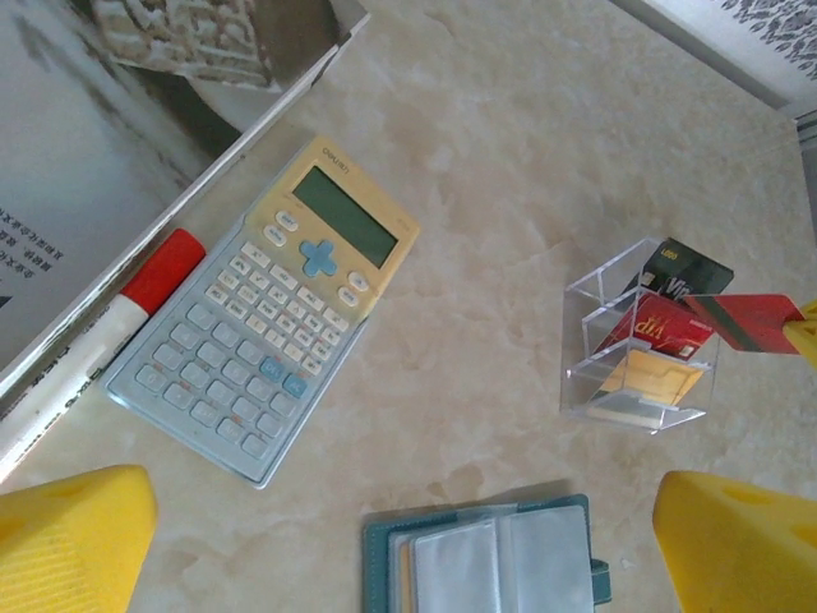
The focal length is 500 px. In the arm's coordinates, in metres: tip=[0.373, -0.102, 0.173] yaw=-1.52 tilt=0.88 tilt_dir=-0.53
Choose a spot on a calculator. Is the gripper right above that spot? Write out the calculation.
Calculator: at (234, 363)
Spot straight below the gripper: (217, 460)
Error right in the image ≈ 0.003 m
Error up in the image ≈ 0.041 m
Image right, in the arm's axes = (cos(yaw), sin(yaw)) = (cos(-1.52), sin(-1.52)) = (0.051, -0.999)
Image up, in the arm's axes = (-sin(yaw), cos(yaw)) = (0.999, 0.051)
Move = error right × image right + error up × image up = 0.003 × (0.051, -0.999) + 0.041 × (0.999, 0.051) = (0.041, -0.001) m
New position = tip + move = (0.373, -0.102) + (0.041, -0.001) = (0.414, -0.103) m
Distance to move = √(0.041² + (-0.001)²) = 0.041 m
Lined up (within 0.02 m)? 0.041 ≥ 0.02, so no
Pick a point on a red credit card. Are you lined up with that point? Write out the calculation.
Red credit card: at (749, 319)
Spot straight below the gripper: (217, 460)
Error right in the image ≈ 0.274 m
Error up in the image ≈ 0.077 m
Image right, in the arm's axes = (cos(yaw), sin(yaw)) = (cos(-1.52), sin(-1.52)) = (0.051, -0.999)
Image up, in the arm's axes = (-sin(yaw), cos(yaw)) = (0.999, 0.051)
Move = error right × image right + error up × image up = 0.274 × (0.051, -0.999) + 0.077 × (0.999, 0.051) = (0.091, -0.270) m
New position = tip + move = (0.373, -0.102) + (0.091, -0.270) = (0.464, -0.372) m
Distance to move = √(0.091² + (-0.270)²) = 0.285 m
Lined up (within 0.02 m)? 0.285 ≥ 0.02, so no
